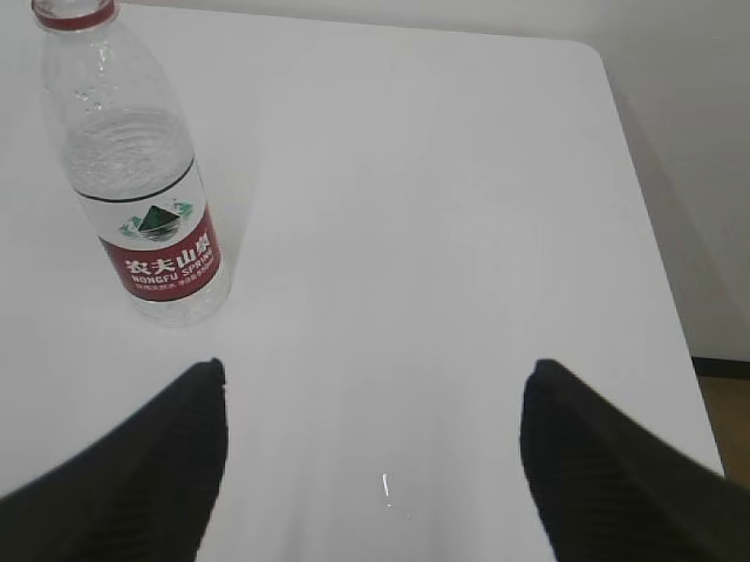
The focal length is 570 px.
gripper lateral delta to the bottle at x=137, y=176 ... 11.1cm to the left
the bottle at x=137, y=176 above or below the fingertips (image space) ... above
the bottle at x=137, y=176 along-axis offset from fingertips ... 17.6cm
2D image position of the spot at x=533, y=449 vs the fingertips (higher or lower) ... lower
